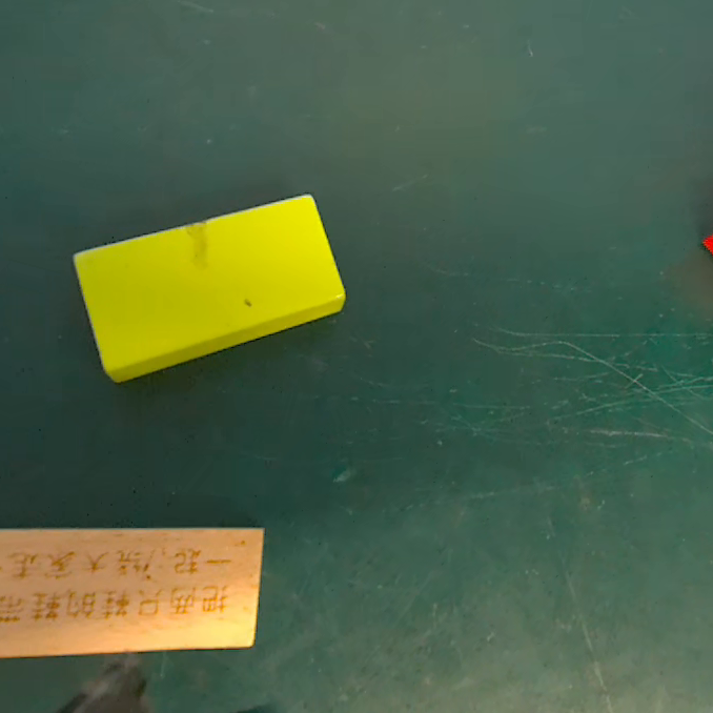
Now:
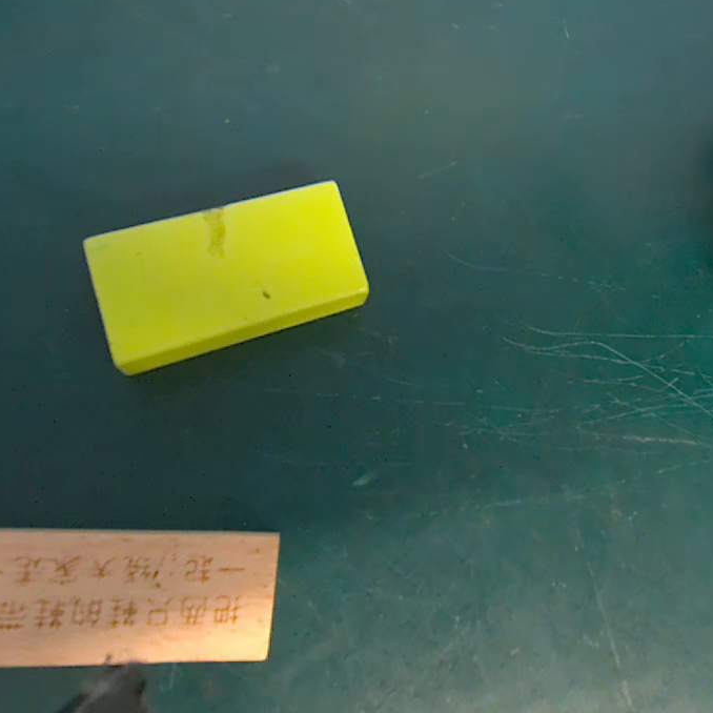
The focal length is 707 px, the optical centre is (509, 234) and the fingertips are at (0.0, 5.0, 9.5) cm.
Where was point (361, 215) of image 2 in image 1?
[336, 226]
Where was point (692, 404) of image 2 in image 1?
[656, 398]
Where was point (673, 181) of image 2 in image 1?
[634, 189]
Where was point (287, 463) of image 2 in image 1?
[270, 461]
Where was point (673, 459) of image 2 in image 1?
[639, 450]
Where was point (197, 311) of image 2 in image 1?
[182, 320]
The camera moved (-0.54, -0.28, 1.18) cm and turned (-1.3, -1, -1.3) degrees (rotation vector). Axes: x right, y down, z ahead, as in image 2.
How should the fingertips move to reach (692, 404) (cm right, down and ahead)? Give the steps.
In image 1: (656, 398)
Lens distortion: small
Corrected for the turn = (656, 398) rotated by (1.3, 1, 1.3) degrees = (665, 385)
Shift in x = 665 − 692 = -27 px
Pixels from centre = 665 − 509 = 156 px
Depth = (focal length × move right − pixels from centre × move ahead) / shift = (707 × (-0.54) − 156 × 1.18) / (-27) = (-381.78 − 184.08) / (-27) = -565.86 / (-27) = 21.0 cm
Right of the camera ≈ 5.4 cm
Down from the camera ≈ 4.7 cm
Offset = (right, down, depth) − fingertips = (5.4, 4.7, 21.0) − (0.0, 5.0, 9.5) = (5.4, -0.3, 11.5) cm
Between the fingers? no
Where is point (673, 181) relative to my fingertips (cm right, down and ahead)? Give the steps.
In image 1: (634, 189)
Lens distortion: small
Corrected for the turn = (634, 189) rotated by (1.3, 1, 1.3) degrees = (648, 176)
Shift in x = 648 − 673 = -25 px
Pixels from centre = 648 − 509 = 139 px
Depth = (focal length × move right − pixels from centre × move ahead) / shift = (707 × (-0.54) − 139 × 1.18) / (-25) = (-381.78 − 164.02) / (-25) = -545.8 / (-25) = 21.8 cm
Right of the camera = (x − centre x) × depth / focal length = (673 − 509) × 21.8 / 707 = 5.1 cm
Down from the camera = (y − centre y) × depth / focal length = (181 − 234) × 21.8 / 707 = -1.6 cm
Offset = (right, down, depth) − fingertips = (5.1, -1.6, 21.8) − (0.0, 5.0, 9.5) = (5.1, -6.6, 12.3) cm
Between the fingers? no
